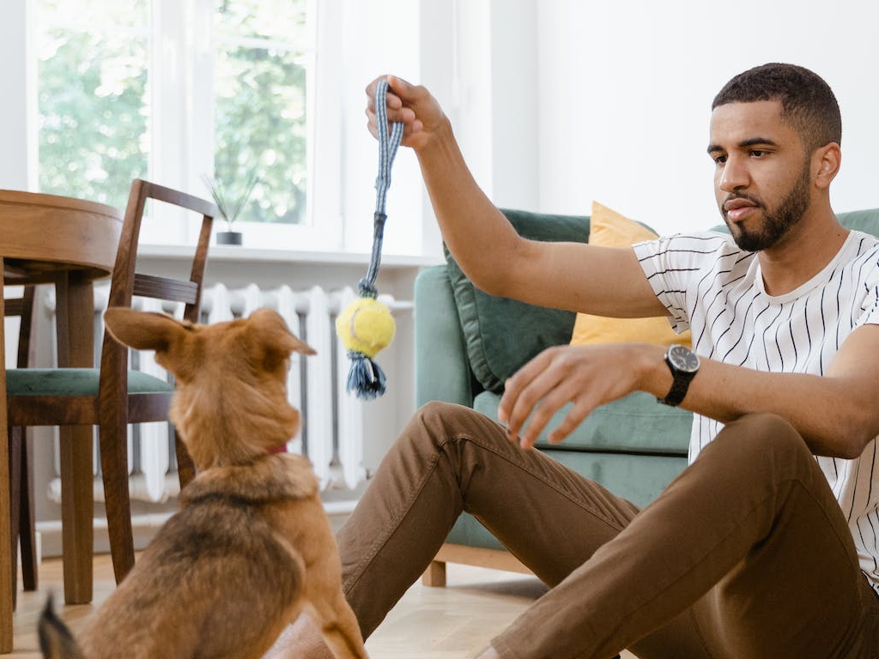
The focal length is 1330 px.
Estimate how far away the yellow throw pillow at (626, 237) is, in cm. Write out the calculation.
Edge pixels: (594, 201), (594, 344)
True span ≈ 33.2 cm
Span in pixels = 344 - 201 = 143 px
Distance from the camera = focal length · true span / span in pixels = 1330 · 33.2 / 143 = 308.8 cm
